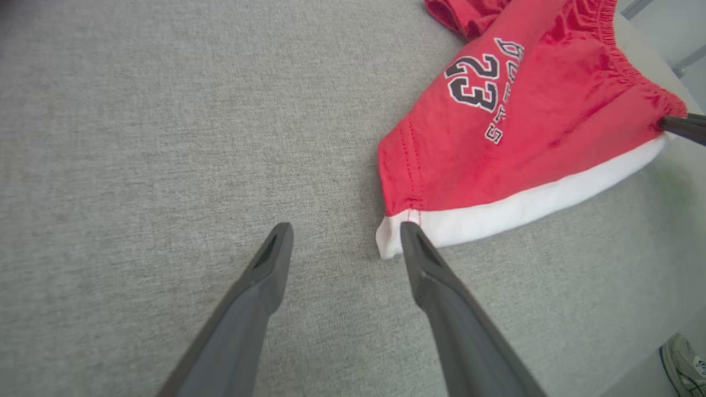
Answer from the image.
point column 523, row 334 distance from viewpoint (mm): 149
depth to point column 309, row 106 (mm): 145
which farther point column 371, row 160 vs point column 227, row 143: point column 371, row 160
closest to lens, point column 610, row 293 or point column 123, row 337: point column 123, row 337
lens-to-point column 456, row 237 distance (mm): 133
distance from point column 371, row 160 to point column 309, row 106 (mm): 44
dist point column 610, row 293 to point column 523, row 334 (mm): 90
